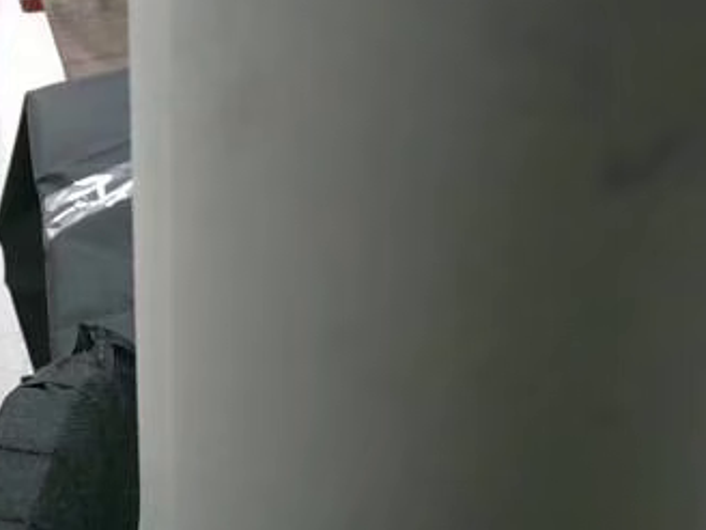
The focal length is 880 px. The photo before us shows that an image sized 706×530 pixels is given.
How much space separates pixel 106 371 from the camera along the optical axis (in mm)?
86

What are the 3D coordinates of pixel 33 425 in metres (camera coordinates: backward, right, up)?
(-0.075, -0.028, -0.014)

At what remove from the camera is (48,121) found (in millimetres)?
593

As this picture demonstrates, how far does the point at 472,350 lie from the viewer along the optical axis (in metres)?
0.056

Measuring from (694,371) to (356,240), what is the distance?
0.98 inches

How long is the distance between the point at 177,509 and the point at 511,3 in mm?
40

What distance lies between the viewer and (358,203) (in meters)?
0.054

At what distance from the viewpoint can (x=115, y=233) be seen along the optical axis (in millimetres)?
421

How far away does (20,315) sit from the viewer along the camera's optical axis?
0.775 m

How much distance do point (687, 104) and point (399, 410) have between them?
0.026m

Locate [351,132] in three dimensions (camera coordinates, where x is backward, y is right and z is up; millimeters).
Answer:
(-53, 0, 8)

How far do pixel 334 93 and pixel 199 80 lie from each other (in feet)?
0.033

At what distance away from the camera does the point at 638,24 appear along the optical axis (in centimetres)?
5.1

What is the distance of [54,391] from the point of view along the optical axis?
0.265 feet

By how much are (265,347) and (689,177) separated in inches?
1.13

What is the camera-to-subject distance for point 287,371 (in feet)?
0.194

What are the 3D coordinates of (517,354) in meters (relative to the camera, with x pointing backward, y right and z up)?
(-0.056, 0.010, -0.006)

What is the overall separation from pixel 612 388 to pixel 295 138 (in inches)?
1.03
